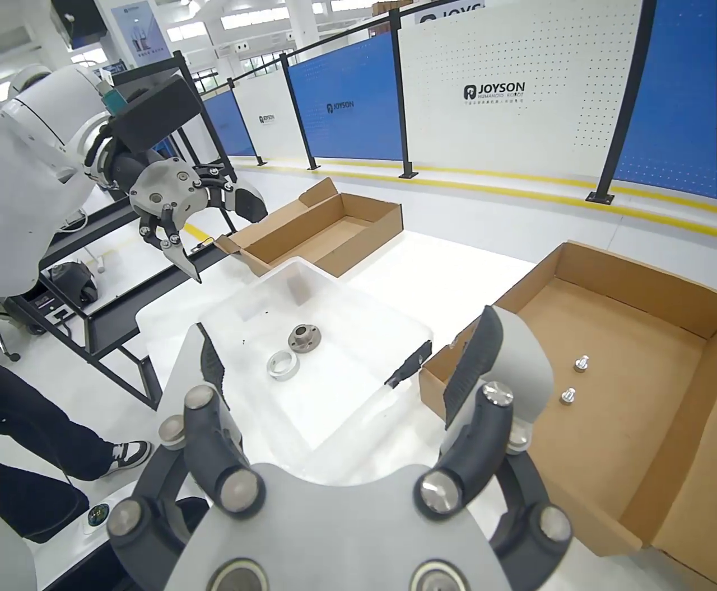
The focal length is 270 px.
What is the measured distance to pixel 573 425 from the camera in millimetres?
275

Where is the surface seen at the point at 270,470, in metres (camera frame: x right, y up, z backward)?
(-0.017, -0.039, -0.062)

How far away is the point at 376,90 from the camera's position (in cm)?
219.8

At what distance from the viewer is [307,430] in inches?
13.54

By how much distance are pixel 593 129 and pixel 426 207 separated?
107.7 cm

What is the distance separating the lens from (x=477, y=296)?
446 millimetres

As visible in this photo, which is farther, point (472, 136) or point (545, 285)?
point (472, 136)

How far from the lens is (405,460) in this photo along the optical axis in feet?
0.963

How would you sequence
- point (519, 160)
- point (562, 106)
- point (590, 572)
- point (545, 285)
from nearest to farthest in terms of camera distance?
point (590, 572)
point (545, 285)
point (562, 106)
point (519, 160)

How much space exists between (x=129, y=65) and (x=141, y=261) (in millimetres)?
2948

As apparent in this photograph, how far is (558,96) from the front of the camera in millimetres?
1403

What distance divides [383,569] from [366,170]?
3.254 m

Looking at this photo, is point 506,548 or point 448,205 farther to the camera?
point 448,205

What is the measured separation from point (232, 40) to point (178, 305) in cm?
494.3

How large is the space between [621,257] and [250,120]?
4.667m

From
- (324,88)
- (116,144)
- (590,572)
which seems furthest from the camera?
(324,88)

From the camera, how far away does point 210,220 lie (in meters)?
3.038

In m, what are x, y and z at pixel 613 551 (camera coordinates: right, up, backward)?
(0.208, -0.195, -0.182)

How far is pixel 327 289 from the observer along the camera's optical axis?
44.6 cm

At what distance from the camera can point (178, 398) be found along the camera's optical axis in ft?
0.273

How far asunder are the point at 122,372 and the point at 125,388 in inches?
22.91

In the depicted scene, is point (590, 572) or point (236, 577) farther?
point (590, 572)

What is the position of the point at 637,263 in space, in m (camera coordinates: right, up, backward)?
(0.380, 0.047, -0.322)
